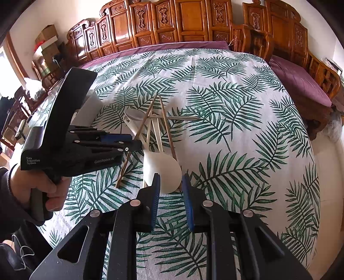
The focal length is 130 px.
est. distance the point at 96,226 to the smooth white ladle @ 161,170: 13.4 centimeters.
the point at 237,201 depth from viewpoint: 15.7 centimeters.
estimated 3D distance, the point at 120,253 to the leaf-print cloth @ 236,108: 29.0 centimeters.
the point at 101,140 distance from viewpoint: 18.9 centimeters.
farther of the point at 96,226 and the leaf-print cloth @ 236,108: The leaf-print cloth @ 236,108.
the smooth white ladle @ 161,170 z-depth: 18.5 centimeters.
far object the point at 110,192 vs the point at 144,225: The point at 110,192.
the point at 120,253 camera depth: 4.0 centimeters.
